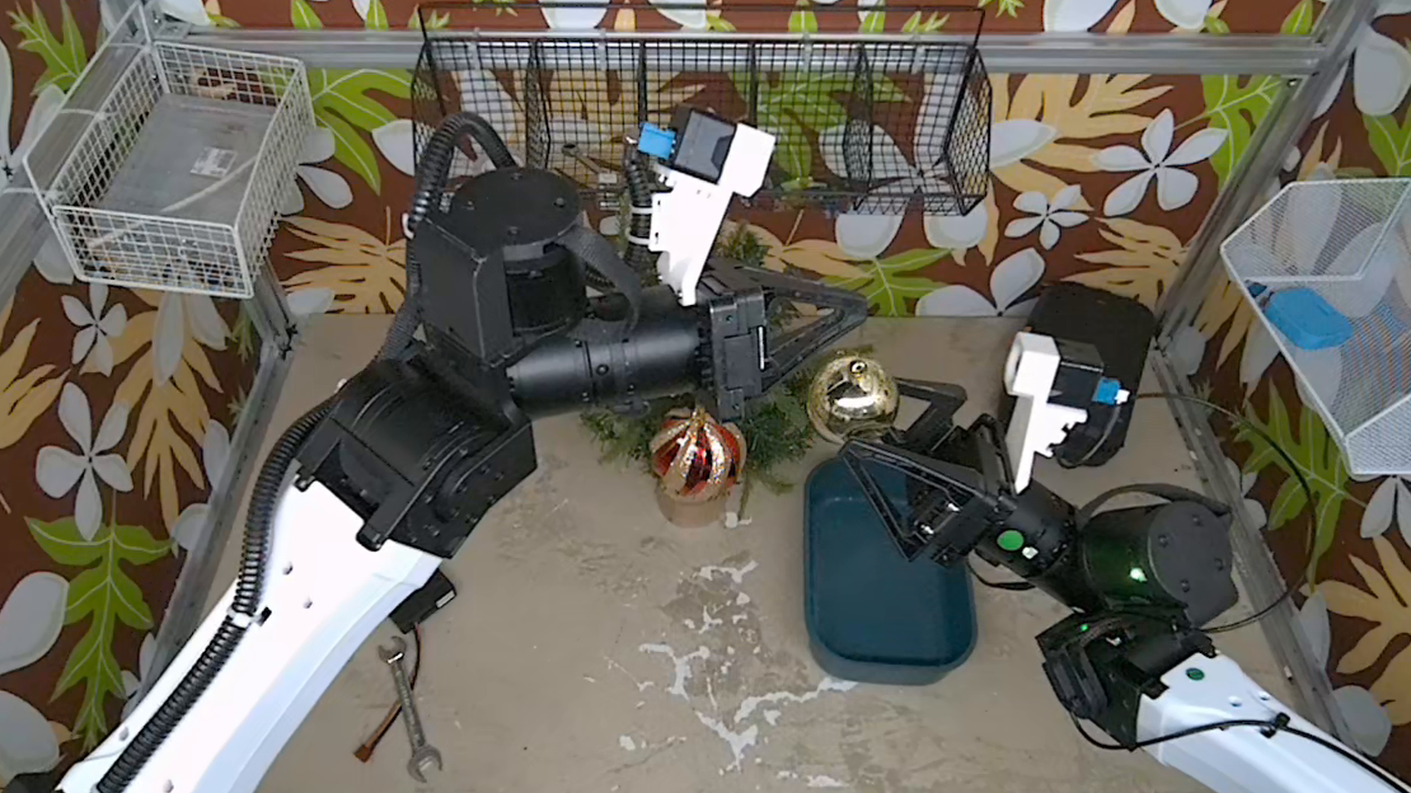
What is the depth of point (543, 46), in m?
0.93
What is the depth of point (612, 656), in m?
0.94
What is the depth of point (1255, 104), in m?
1.02
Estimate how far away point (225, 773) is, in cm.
39.6
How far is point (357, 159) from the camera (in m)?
1.08
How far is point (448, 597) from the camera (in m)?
0.97
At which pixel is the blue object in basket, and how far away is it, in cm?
(1306, 314), 88.0 cm
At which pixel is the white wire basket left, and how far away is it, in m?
(178, 167), 0.874 m
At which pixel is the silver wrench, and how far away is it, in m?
(392, 650), 0.939 m
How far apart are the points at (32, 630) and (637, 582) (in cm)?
55.2
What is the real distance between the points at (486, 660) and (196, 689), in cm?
56.2
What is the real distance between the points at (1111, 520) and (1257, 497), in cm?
69.9
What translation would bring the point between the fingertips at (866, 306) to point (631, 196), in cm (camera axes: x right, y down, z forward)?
-12.4, -4.8, -5.1
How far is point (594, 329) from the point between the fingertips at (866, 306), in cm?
15.2
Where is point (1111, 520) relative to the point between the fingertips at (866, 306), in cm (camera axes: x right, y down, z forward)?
15.3, 12.0, 4.4
